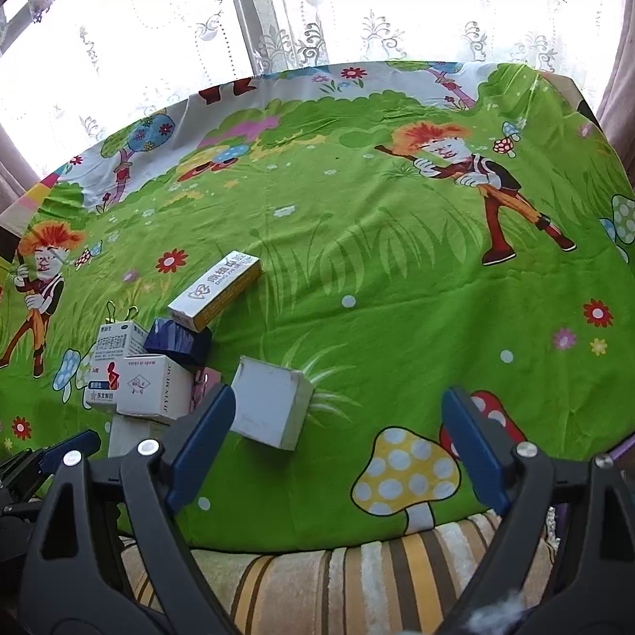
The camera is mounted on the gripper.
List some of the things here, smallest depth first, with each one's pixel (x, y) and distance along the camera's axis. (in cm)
- white box: [272, 401], 15.6 cm
- white box: [156, 388], 15.9 cm
- white box: [115, 341], 18.2 cm
- pink box: [204, 378], 18.9 cm
- white box: [194, 307], 19.0 cm
- dark blue box: [186, 347], 19.1 cm

